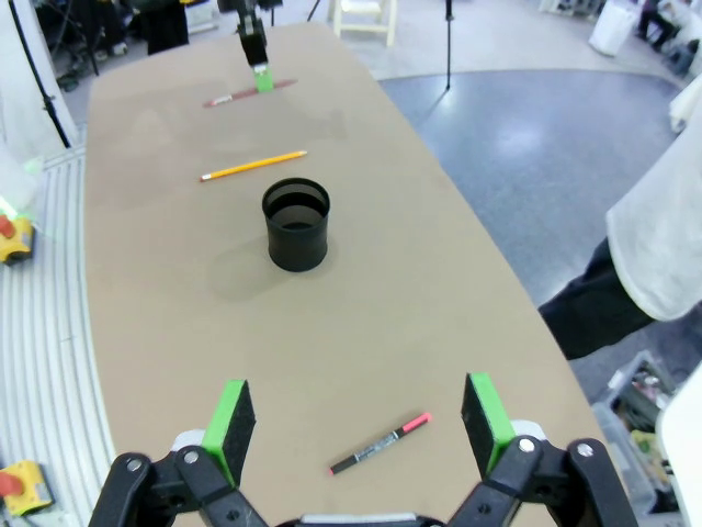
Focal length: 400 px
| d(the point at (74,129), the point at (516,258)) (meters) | 2.41 |
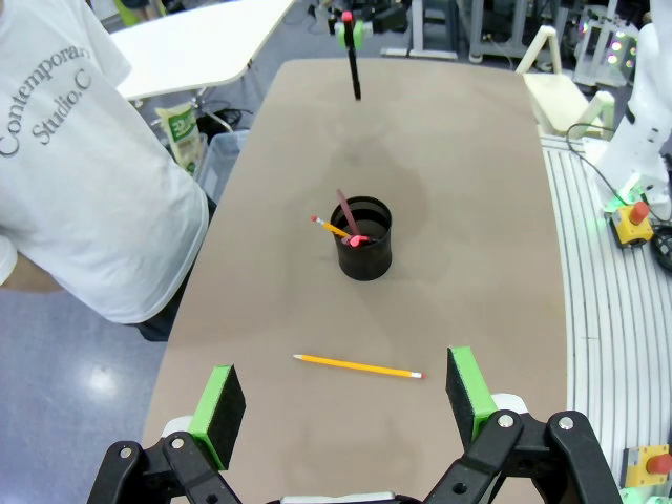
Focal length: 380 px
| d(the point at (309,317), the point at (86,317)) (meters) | 1.74 |
